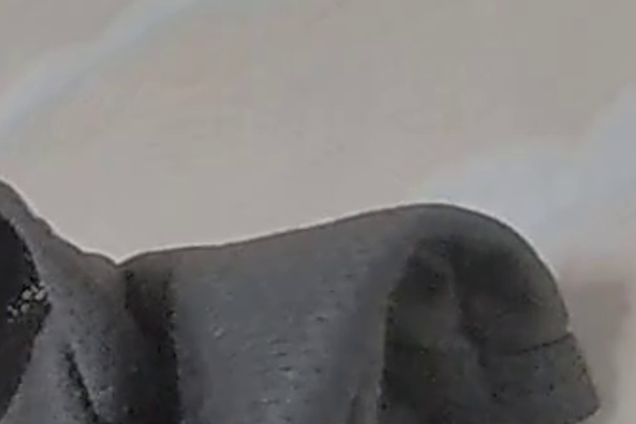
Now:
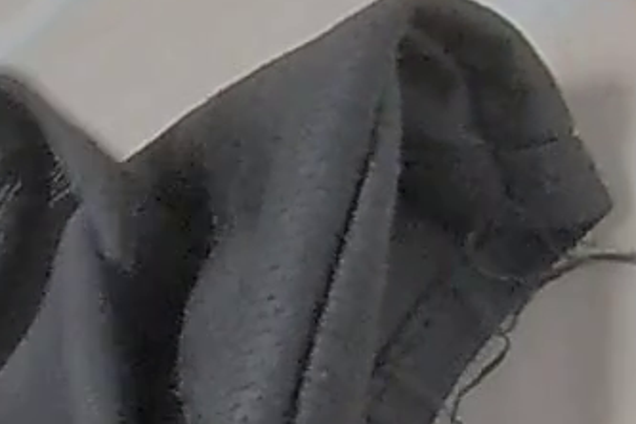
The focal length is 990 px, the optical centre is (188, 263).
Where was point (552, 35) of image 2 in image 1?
[561, 242]
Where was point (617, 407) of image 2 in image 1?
out of view
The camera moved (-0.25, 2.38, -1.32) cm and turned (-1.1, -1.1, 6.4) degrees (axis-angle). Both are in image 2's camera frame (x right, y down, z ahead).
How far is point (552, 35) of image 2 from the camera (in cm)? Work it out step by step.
Match in image 1: (561, 242)
Lens distortion: too large to triangulate
Depth ≈ 13.6 cm
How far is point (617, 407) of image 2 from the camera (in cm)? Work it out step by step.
Match in image 1: out of view, so can't triangulate
Depth ≈ 11.0 cm
